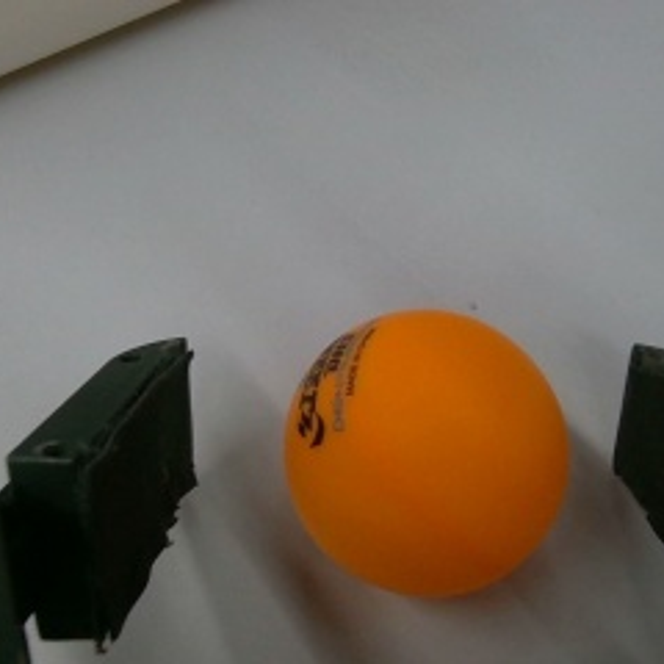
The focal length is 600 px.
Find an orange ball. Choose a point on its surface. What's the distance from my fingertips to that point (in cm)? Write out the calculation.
Where the fingertips would meet: at (392, 366), depth ≈ 11.2 cm
Orange ball: at (424, 427), depth ≈ 7.2 cm
Ahead = object depth − fingertip depth = 7.2 − 11.2 = -4.0 cm
Right of the fingertips ≈ 0.1 cm
Down from the fingertips ≈ 0.5 cm
Distance = √(ahead² + right² + down²) = √((-4.0)² + 0.1² + 0.5²) = 4.0 cm
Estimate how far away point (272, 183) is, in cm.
14.5
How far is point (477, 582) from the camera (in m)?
0.078
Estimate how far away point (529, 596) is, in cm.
9.6
